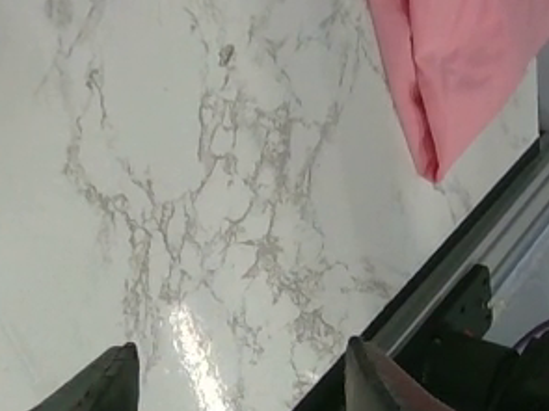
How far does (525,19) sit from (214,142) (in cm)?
30.3

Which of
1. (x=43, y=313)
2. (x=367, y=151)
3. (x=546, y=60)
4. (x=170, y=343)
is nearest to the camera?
(x=43, y=313)

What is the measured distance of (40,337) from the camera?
1.009 ft

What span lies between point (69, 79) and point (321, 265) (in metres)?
0.215

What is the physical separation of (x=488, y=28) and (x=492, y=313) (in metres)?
0.270

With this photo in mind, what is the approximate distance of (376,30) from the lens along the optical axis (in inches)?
18.03

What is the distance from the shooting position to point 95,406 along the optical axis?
0.104 meters

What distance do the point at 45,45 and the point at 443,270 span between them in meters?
0.390

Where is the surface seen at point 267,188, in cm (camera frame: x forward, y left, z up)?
(40.7, 0.4, 0.9)

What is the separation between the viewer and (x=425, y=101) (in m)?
0.491

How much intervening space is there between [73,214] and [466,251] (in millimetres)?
386

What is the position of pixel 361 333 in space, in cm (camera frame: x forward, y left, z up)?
(51.3, -6.1, -9.1)

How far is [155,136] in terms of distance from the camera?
1.114 ft

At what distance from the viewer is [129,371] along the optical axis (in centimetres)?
13.3

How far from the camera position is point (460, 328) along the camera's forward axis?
60.1 cm

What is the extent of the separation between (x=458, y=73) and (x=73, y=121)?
0.291m

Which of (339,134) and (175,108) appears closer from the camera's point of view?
(175,108)

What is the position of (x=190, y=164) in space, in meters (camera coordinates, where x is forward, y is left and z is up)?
(0.360, 0.041, 0.020)

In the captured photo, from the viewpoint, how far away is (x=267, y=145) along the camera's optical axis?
40.1cm

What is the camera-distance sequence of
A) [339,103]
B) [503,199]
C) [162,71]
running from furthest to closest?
[503,199] > [339,103] > [162,71]

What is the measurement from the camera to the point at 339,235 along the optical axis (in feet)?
1.540

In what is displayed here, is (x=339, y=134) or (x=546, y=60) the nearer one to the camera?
(x=339, y=134)
